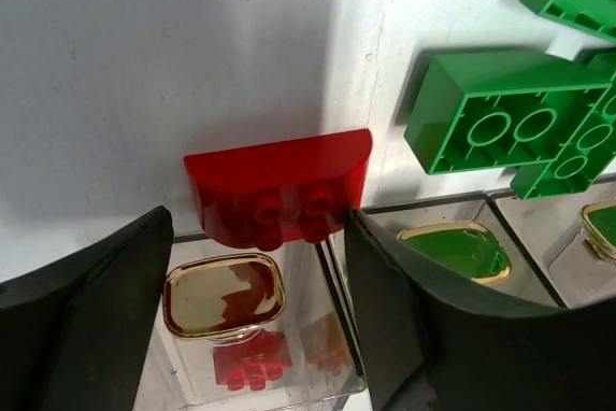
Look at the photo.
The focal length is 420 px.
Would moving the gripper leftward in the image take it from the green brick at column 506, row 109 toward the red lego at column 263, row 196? yes
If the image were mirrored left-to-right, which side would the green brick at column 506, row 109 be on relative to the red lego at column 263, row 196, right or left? left
